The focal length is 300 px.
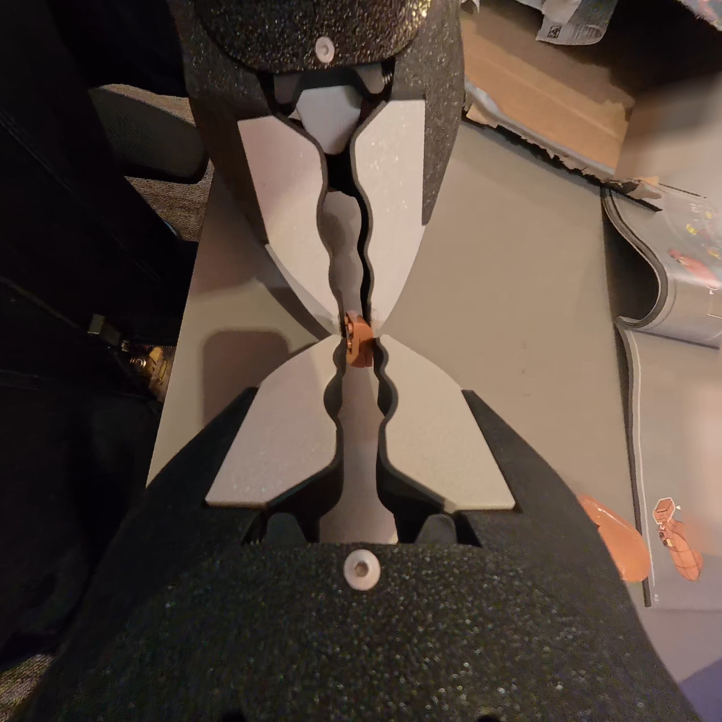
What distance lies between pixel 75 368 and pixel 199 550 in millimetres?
128

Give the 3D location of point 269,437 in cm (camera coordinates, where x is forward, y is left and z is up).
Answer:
(7.8, 2.3, -2.0)

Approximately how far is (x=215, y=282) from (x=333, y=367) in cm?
12.4

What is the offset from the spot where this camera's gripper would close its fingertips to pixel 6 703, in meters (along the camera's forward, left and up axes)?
(0.504, 0.759, -0.743)

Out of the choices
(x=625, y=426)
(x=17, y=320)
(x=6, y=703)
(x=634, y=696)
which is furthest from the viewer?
(x=6, y=703)

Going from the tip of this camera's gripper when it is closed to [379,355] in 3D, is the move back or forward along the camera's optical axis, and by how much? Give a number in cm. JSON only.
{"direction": "back", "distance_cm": 2.7}

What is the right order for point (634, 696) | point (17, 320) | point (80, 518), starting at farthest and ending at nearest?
point (80, 518) > point (17, 320) > point (634, 696)

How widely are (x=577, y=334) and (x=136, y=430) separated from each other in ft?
1.00

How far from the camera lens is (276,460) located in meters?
0.07

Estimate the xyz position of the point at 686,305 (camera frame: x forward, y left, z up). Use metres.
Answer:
(0.210, -0.226, 0.038)

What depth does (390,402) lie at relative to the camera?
9.8cm

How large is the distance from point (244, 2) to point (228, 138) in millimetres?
34

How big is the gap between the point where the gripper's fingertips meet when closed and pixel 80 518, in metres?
0.16

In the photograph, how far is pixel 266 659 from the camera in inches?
1.59

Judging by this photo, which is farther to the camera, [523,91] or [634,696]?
[523,91]

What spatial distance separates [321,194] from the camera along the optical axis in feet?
0.38

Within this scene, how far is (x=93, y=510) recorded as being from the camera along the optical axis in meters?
0.16

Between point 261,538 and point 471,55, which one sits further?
point 471,55

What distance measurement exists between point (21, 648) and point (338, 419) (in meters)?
0.21

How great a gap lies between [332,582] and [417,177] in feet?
0.42

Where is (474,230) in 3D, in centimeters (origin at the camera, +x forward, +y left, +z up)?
(23.4, -8.8, 10.1)

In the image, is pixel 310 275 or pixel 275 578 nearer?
pixel 275 578

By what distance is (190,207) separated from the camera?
1055 mm

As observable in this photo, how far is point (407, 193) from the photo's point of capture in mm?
119

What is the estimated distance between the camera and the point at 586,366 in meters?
0.23

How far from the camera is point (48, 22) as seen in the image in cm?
13.8

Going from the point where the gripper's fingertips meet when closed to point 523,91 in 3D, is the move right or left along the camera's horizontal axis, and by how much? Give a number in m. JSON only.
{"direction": "right", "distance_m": 0.149}
